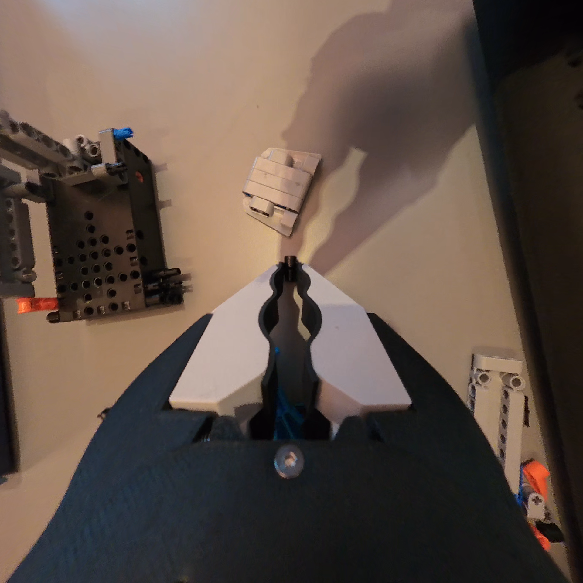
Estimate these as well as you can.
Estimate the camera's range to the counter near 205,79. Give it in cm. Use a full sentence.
Measured from the camera, the counter near 205,79 is 16.8 centimetres away.
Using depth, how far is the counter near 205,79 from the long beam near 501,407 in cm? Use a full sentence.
The counter near 205,79 and the long beam near 501,407 sit about 27.7 centimetres from each other.
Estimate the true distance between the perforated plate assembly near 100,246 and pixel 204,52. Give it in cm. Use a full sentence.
distance from the perforated plate assembly near 100,246 to pixel 204,52 is roughly 14.9 centimetres
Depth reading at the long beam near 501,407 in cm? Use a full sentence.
Measured from the camera, the long beam near 501,407 is 13.7 centimetres away.
